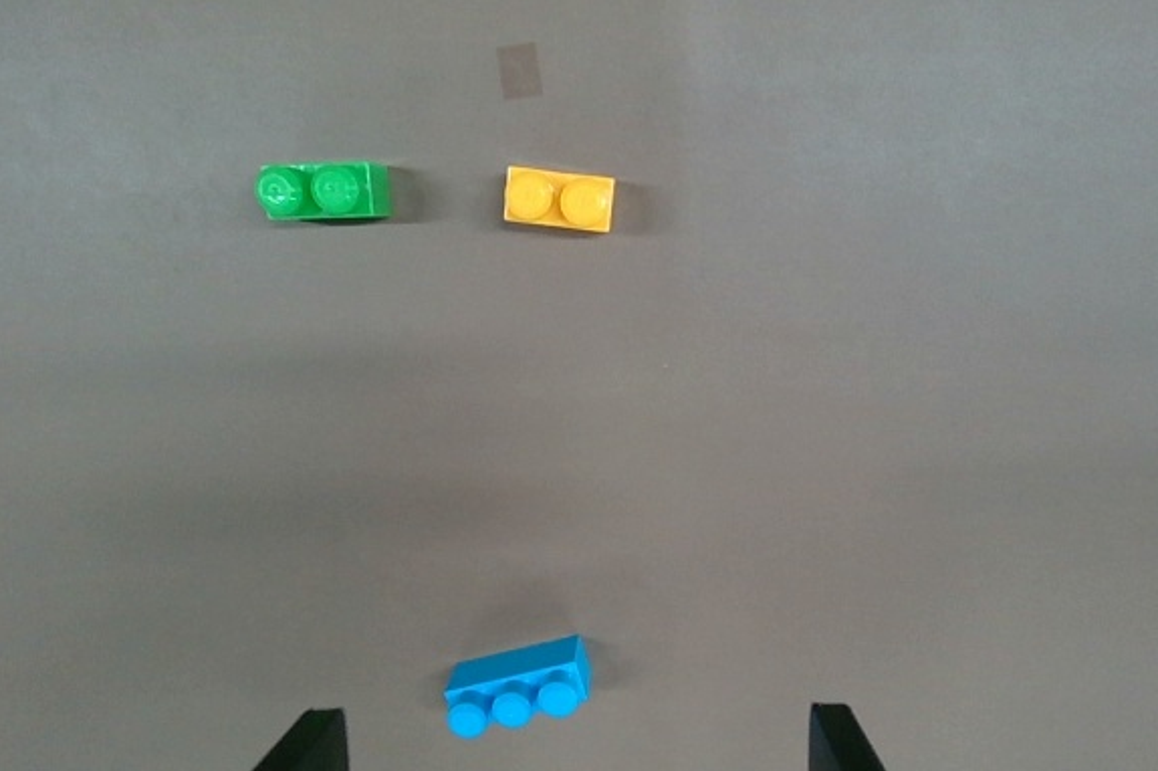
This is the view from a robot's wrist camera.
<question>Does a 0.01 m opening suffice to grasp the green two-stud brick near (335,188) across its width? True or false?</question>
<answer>False</answer>
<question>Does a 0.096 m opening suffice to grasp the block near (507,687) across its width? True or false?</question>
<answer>True</answer>
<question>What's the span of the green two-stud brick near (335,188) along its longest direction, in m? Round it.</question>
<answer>0.07 m</answer>
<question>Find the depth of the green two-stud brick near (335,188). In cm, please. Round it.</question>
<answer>44 cm</answer>
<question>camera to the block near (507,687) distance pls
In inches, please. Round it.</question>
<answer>21 in</answer>
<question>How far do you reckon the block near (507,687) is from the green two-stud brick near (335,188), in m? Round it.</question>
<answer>0.34 m</answer>
